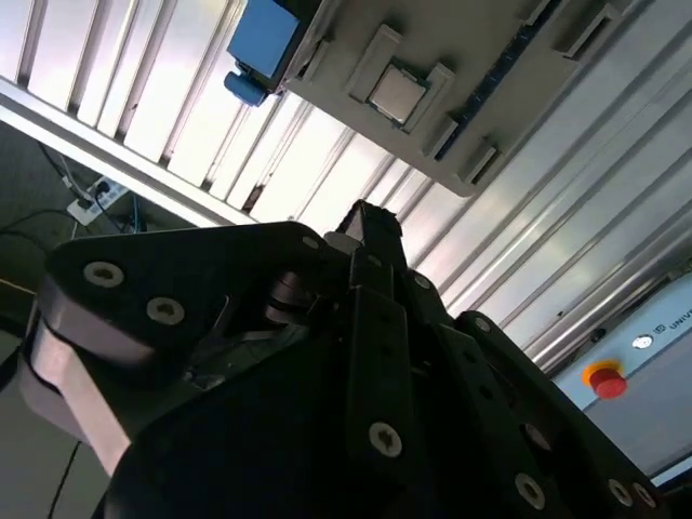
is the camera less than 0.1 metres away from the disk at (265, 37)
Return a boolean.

False

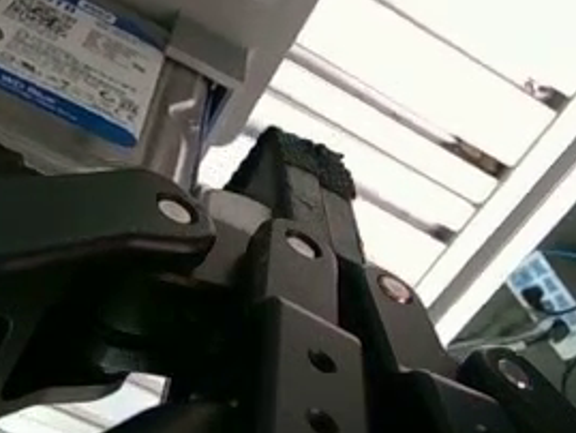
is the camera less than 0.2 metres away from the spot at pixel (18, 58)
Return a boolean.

False

